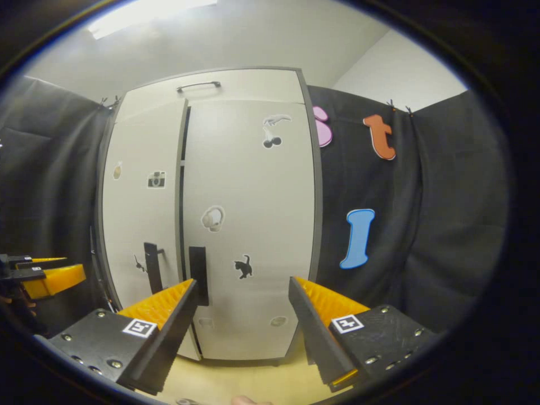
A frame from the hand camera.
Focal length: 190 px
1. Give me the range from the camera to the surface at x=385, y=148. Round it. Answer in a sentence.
From where the picture was taken, the surface at x=385, y=148 is about 68 centimeters away.
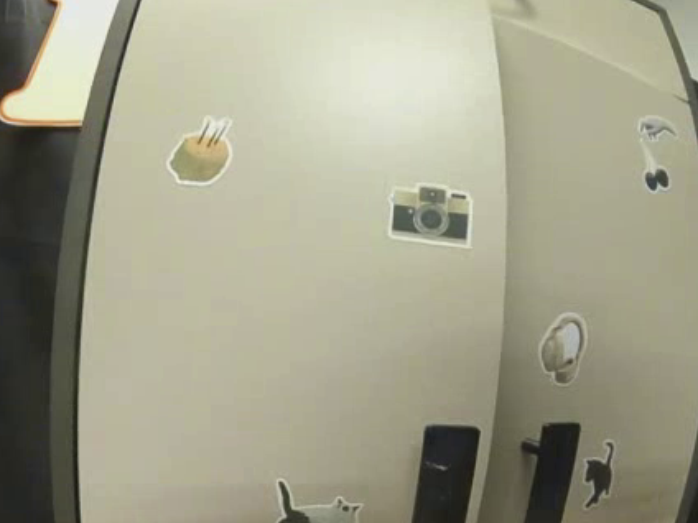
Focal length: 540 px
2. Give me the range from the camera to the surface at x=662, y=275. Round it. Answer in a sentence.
From where the picture was taken, the surface at x=662, y=275 is about 39 centimeters away.
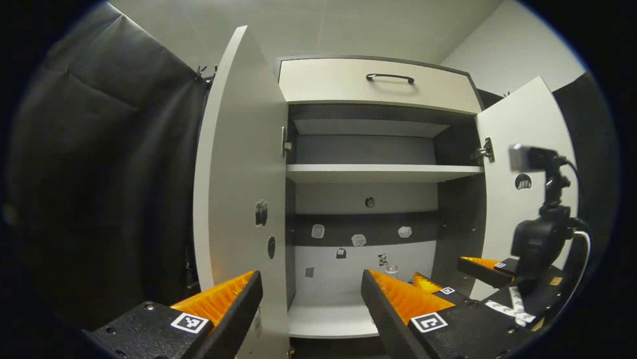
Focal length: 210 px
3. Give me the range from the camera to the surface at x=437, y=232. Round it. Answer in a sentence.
From where the picture was taken, the surface at x=437, y=232 is about 62 centimeters away.
